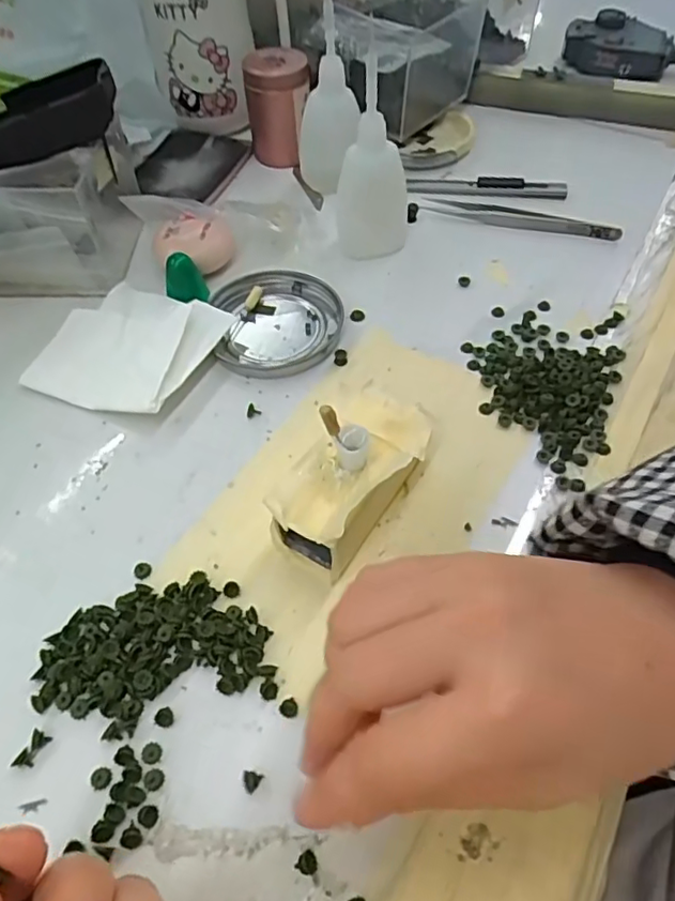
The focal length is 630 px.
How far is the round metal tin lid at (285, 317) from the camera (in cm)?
35.8
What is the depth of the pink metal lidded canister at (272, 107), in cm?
44.4
